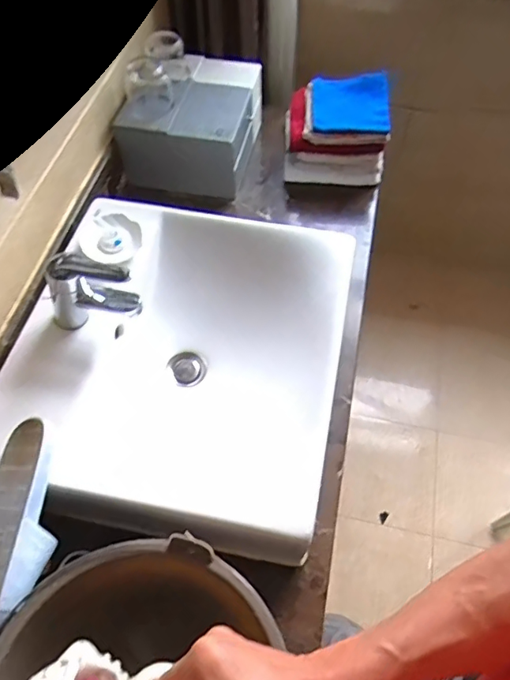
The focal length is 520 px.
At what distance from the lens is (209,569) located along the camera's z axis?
0.508 metres

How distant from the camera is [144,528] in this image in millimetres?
675

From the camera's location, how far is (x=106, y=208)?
2.794 feet

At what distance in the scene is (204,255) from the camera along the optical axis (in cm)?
81.5

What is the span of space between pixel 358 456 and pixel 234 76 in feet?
3.202

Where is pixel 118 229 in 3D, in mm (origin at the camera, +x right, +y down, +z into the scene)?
(-212, -172, 797)

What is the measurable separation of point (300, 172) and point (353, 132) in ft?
0.420

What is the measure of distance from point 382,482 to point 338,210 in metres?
0.737

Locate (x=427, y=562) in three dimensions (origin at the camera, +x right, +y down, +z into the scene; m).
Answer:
(0.437, 0.565, 1.306)

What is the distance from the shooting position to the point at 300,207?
104.2cm

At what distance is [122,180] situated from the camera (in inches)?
42.58

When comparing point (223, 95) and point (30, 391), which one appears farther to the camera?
point (223, 95)

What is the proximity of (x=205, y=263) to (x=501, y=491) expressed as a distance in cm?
105.9

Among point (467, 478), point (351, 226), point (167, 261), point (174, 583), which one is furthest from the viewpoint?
point (467, 478)

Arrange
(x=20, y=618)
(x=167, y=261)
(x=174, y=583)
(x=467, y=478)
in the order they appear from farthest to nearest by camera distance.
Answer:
(x=467, y=478) > (x=167, y=261) > (x=174, y=583) > (x=20, y=618)

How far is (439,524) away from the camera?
1.329m

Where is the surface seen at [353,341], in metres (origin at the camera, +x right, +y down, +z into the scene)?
(0.157, 0.002, 0.824)

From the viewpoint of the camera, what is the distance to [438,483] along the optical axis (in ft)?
4.487

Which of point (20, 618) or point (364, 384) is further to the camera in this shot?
point (364, 384)

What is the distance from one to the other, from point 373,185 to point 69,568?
88.1 cm

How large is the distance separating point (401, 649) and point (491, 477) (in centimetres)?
117.2

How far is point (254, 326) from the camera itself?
2.671 ft
